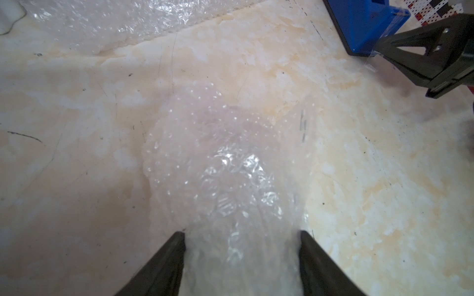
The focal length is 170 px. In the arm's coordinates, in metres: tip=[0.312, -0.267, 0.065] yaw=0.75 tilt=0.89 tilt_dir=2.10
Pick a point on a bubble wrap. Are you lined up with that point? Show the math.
Bubble wrap: at (135, 16)
Going straight down, the gripper lands at: (222, 233)
Offset right in the picture ≈ -0.097 m
Offset up in the picture ≈ 0.181 m
Picture right, in the arm's axes = (cos(yaw), sin(yaw)) = (cos(0.75), sin(0.75)) = (0.732, 0.682)
Picture up, in the arm's axes = (-sin(yaw), cos(yaw)) = (-0.682, 0.732)
Move = offset right × picture right + offset up × picture up = -0.097 × (0.732, 0.682) + 0.181 × (-0.682, 0.732) = (-0.194, 0.066) m
Target = tip + move = (0.312, -0.267) + (-0.194, 0.066) = (0.118, -0.201) m
Distance to move = √((-0.194)² + 0.066²) = 0.205 m
Lined up (within 0.02 m)? 0.205 ≥ 0.02, so no
